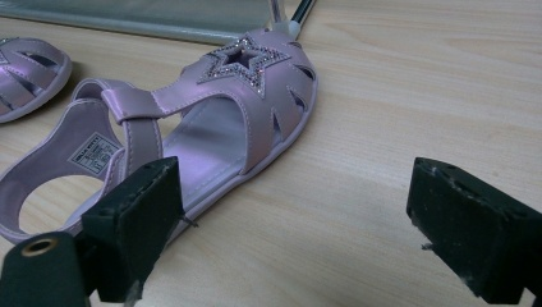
Compute the depth of pixel column 123, row 42 in camera coordinates. Report lengths in cm. Answer in JSON.
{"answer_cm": 26}
Compute the depth of pixel column 509, row 73 in camera coordinates. Report lengths in cm. Answer in JSON.
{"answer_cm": 17}
Compute the depth of pixel column 36, row 23 in camera coordinates. Report lengths in cm. Answer in JSON.
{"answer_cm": 31}
